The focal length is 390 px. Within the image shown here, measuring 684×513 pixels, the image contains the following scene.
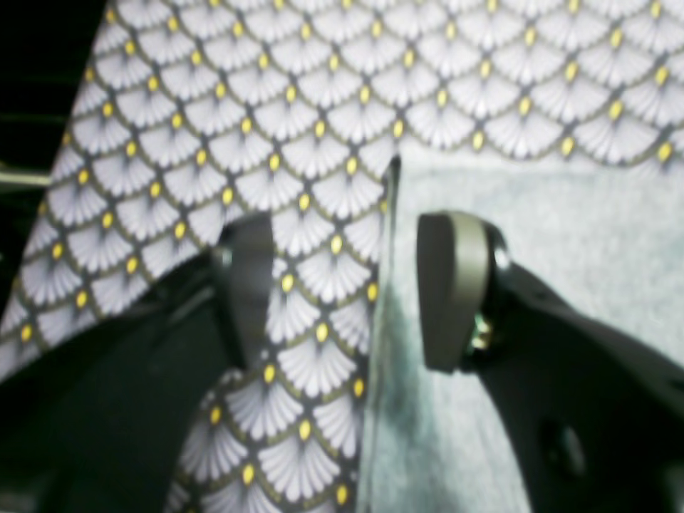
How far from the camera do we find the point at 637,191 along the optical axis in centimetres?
15.8

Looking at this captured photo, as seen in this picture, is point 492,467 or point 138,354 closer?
point 138,354

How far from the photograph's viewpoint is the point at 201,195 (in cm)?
19.0

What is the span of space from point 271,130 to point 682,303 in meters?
0.192

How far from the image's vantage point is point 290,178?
185mm

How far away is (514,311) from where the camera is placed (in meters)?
0.081

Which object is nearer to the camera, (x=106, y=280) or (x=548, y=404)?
(x=548, y=404)

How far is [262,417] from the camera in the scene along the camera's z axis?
0.162 metres

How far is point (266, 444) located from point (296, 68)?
0.588 ft

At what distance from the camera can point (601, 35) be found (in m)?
0.179

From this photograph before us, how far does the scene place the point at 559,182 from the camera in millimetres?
162

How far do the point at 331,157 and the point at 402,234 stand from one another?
1.99 inches

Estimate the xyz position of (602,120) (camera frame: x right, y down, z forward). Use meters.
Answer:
(0.116, -0.061, 0.169)

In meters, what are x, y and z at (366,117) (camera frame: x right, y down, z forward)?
(0.012, -0.067, 0.186)

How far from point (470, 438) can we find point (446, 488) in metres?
0.021

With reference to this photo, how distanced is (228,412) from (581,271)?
0.517 ft

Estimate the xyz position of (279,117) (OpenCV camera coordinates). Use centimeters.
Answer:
(-3.1, -6.9, 19.4)

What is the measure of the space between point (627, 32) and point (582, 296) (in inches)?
5.07

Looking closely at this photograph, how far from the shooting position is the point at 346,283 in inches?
6.62

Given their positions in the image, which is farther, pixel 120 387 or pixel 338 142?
pixel 338 142

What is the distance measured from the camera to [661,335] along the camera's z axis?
0.144 meters
